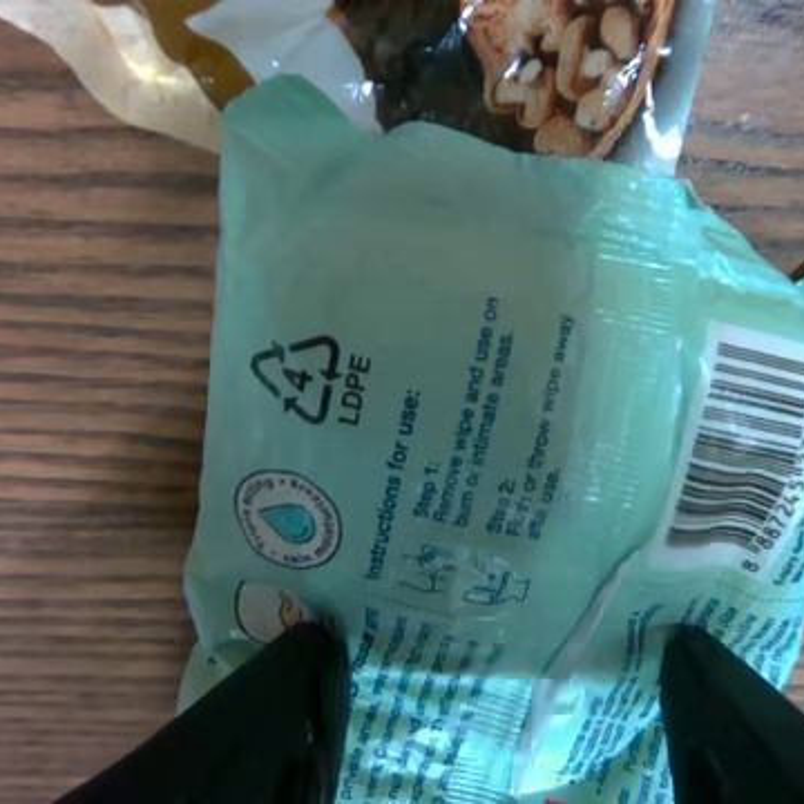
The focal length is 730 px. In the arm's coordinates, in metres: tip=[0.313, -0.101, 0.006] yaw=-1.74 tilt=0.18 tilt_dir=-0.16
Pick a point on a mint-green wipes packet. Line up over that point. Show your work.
Mint-green wipes packet: pixel (452, 425)
Where the gripper would land: (491, 659)
Gap right in the image ≈ -0.004 m
Gap up in the image ≈ 0.036 m
Image right, in the arm's axes = (cos(yaw), sin(yaw)) = (cos(-1.74), sin(-1.74)) = (-0.168, -0.986)
Image up, in the arm's axes = (-sin(yaw), cos(yaw)) = (0.986, -0.168)
Move = gap right × image right + gap up × image up = -0.004 × (-0.168, -0.986) + 0.036 × (0.986, -0.168) = (0.036, -0.002) m
Target = tip + move = (0.313, -0.101) + (0.036, -0.002) = (0.349, -0.103) m
Length of the move = √(0.036² + (-0.002)²) = 0.036 m
Lined up already (within 0.02 m)? 0.036 ≥ 0.02, so no
